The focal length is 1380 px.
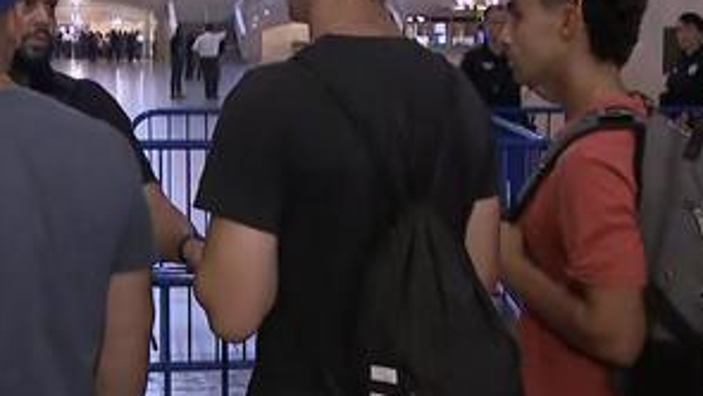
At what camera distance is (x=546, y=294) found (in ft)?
9.05

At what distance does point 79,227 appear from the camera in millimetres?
2147

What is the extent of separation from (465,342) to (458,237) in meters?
0.21

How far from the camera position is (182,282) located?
12.0ft

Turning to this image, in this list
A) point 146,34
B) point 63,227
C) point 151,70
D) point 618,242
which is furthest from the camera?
point 146,34

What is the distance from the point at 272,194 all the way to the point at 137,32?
57828 mm

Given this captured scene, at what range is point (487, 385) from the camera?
7.84 ft

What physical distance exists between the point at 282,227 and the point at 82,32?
56269 mm

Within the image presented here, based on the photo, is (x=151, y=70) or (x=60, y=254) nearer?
(x=60, y=254)

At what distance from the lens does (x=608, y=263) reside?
2652 millimetres

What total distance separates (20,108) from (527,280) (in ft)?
3.74

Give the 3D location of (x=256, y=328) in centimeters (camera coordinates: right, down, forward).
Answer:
(-17, 23, 240)

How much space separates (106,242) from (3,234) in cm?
20

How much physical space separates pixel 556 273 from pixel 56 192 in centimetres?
116

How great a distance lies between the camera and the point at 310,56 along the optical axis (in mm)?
2397

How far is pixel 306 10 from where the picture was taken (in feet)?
8.25

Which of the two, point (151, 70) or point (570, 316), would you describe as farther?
point (151, 70)

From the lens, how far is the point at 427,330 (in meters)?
2.36

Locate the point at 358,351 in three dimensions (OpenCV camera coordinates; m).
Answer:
(0.01, 0.26, 2.39)

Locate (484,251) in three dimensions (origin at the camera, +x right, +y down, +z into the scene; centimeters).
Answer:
(25, 10, 264)

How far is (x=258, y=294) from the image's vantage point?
7.73 ft

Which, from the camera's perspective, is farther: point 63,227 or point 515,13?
point 515,13

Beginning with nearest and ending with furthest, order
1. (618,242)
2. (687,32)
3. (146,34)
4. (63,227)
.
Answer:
(63,227) < (618,242) < (687,32) < (146,34)
